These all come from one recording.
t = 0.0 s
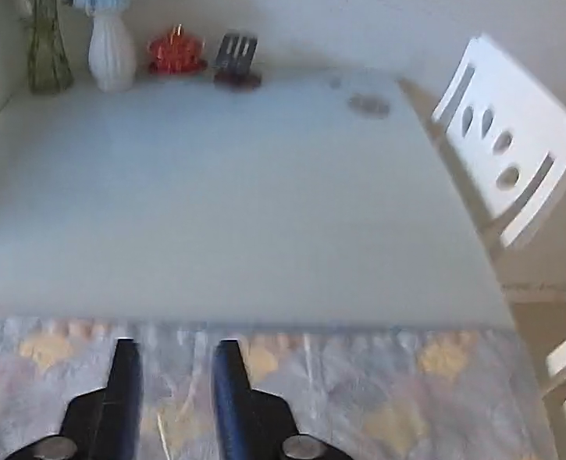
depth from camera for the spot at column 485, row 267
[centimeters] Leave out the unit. 57.6
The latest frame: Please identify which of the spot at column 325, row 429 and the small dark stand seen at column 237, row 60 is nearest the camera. spot at column 325, row 429
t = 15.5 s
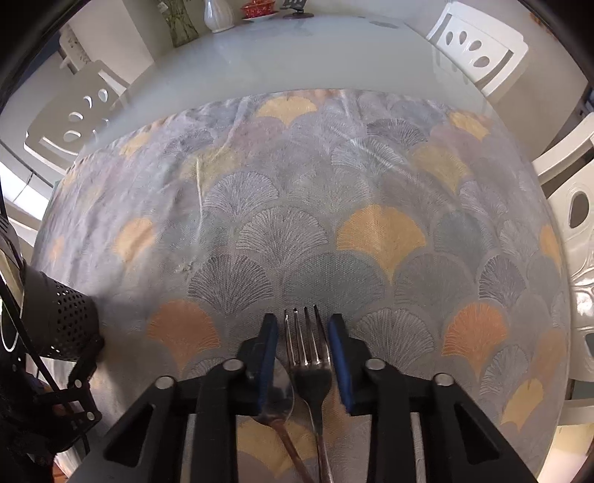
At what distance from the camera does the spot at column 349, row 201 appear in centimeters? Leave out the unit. 14.7
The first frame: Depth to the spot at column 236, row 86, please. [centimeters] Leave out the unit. 89.2
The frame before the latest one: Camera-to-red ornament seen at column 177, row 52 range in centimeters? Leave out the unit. 85.5
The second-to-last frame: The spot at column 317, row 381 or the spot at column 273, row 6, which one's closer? spot at column 317, row 381
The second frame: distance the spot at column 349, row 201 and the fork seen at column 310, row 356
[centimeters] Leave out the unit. 10.1
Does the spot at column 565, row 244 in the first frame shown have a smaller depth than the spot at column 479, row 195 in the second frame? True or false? False.
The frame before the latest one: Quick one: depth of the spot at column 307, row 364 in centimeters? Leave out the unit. 44.0
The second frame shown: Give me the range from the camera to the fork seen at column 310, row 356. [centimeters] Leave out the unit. 11.8
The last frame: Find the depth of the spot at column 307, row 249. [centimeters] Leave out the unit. 14.1
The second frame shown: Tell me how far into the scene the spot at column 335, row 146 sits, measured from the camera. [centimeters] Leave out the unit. 16.3
